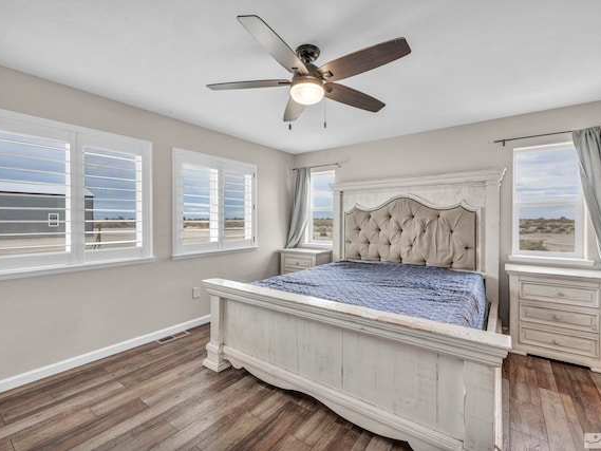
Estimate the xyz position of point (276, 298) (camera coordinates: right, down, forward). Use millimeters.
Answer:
(-160, 493, 1983)

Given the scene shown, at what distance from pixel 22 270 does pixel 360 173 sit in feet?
11.9

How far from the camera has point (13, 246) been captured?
226 centimetres

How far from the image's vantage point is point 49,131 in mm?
2418

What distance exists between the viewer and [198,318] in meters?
3.49

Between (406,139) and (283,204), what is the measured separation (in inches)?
80.6

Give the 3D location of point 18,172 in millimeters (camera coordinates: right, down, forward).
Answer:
(-2120, -398, 2278)

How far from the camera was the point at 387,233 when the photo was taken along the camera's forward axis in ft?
11.8

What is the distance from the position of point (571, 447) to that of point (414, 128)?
3.04 m

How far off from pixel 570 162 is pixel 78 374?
487 cm

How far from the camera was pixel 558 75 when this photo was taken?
2.17m

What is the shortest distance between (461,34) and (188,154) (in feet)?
9.18

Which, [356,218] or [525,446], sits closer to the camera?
[525,446]

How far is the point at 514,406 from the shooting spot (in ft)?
6.28

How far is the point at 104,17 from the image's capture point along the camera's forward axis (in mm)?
1653

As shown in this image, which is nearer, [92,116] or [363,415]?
[363,415]

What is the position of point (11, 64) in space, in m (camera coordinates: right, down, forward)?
(-2.09, -1.16, 2.19)

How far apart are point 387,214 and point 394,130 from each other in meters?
1.04

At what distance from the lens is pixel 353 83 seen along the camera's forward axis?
2.35 meters

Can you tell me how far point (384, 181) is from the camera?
3680 millimetres

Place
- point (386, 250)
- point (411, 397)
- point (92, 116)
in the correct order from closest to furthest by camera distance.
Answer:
point (411, 397) → point (92, 116) → point (386, 250)

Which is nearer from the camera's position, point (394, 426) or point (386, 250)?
point (394, 426)

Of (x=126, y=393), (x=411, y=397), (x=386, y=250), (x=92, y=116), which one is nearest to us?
(x=411, y=397)
